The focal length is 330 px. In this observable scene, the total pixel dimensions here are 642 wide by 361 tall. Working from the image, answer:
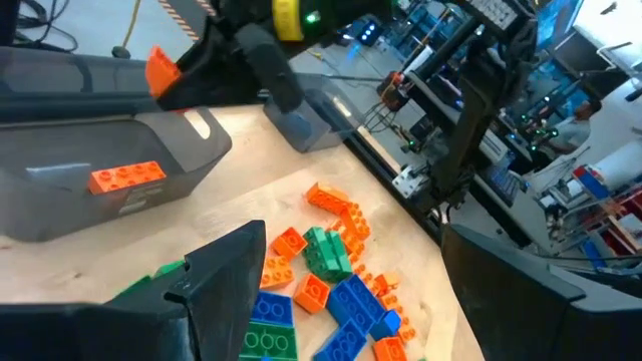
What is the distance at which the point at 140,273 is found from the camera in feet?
0.964

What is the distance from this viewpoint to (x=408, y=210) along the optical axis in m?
0.746

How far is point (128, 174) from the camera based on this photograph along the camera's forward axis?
32.3 cm

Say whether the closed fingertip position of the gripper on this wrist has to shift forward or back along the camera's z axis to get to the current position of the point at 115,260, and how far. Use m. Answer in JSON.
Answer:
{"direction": "forward", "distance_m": 0.178}

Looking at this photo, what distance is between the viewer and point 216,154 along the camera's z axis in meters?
0.366

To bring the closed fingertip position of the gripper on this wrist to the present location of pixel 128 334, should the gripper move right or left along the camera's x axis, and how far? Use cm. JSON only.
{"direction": "left", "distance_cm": 3.7}

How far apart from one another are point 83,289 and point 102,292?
1.4 cm

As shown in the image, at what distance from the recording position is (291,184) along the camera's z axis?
53.3 cm

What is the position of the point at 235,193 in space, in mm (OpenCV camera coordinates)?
(-119, 13, 437)

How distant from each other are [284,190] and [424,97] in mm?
887

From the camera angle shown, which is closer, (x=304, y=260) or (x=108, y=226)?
(x=108, y=226)

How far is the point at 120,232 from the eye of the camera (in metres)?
0.306

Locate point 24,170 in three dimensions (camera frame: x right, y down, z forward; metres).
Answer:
(-0.264, -0.011, 0.284)

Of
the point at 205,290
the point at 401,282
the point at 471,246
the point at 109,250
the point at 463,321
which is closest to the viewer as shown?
the point at 205,290

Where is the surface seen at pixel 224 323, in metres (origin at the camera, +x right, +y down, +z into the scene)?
(-0.023, 0.033, 0.076)

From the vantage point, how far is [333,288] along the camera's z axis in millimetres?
408

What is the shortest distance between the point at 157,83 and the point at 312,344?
300mm

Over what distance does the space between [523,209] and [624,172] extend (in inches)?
186.03

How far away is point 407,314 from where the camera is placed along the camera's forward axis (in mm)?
499

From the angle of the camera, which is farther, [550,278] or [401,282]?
[401,282]

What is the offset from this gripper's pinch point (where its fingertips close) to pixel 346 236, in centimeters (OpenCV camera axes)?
(2.5, 6.1, 39.0)

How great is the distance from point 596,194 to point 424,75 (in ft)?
16.464

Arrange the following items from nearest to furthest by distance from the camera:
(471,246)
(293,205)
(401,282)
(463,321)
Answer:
1. (471,246)
2. (293,205)
3. (401,282)
4. (463,321)

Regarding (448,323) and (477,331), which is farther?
(448,323)

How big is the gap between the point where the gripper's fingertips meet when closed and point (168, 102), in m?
0.217

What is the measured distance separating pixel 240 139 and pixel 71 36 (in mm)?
1790

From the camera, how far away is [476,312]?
8.6 cm
